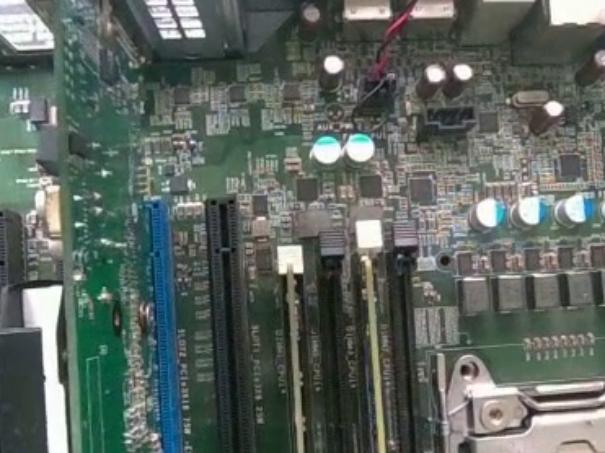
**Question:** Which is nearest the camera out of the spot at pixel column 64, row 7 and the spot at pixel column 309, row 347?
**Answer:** spot at pixel column 64, row 7

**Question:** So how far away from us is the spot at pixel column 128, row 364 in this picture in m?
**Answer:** 0.14

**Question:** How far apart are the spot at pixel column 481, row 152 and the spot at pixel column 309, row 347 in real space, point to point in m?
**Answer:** 0.08

